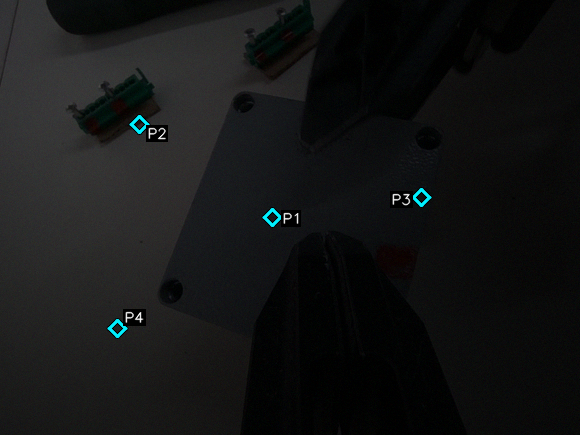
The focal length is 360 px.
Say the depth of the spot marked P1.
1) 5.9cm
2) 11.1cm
2
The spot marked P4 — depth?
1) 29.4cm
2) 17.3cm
2
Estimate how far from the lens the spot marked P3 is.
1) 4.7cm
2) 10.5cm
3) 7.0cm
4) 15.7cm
2
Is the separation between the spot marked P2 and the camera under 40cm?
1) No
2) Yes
2
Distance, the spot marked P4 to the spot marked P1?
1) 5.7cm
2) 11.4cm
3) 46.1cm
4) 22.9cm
2
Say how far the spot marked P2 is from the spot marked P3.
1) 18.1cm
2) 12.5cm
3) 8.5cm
1
